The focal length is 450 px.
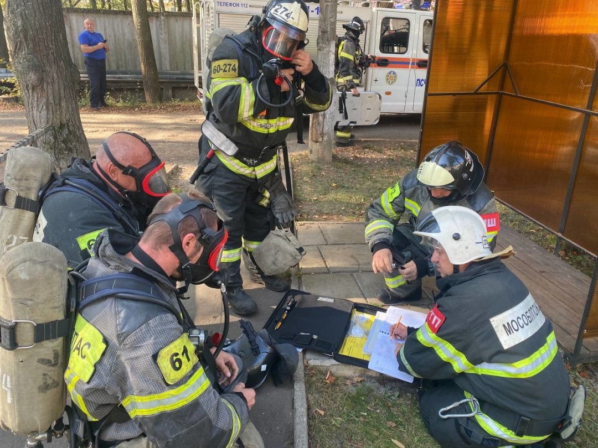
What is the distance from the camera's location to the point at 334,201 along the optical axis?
630 centimetres

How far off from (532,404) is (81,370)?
78.5 inches

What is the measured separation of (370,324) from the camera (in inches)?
134

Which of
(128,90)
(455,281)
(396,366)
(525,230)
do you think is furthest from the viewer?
(128,90)

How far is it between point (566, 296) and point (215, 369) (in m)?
3.30

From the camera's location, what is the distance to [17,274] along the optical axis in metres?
1.46

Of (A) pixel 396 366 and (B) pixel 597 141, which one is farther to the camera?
(B) pixel 597 141

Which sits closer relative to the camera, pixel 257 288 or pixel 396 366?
pixel 396 366

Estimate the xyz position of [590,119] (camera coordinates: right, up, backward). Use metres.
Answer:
(2.61, 0.93, -4.07)

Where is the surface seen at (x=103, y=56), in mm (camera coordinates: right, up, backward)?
(-5174, 4428, -12023)

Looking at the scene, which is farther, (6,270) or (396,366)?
(396,366)

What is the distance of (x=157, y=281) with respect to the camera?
1773 mm

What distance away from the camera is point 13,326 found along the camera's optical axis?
4.88ft

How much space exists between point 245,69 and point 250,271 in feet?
5.98

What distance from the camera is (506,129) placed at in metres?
5.19

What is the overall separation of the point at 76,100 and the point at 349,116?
5.12 m

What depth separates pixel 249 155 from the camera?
11.4 ft

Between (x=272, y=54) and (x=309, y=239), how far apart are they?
2.19 m

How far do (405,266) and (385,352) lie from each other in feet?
2.32

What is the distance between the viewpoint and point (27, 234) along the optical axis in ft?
8.14

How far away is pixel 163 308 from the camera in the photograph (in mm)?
1662

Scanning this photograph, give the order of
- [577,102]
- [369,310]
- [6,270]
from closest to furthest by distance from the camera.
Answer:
[6,270], [369,310], [577,102]

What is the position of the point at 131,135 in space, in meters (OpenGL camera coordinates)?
(-1.00, 0.53, -2.71)
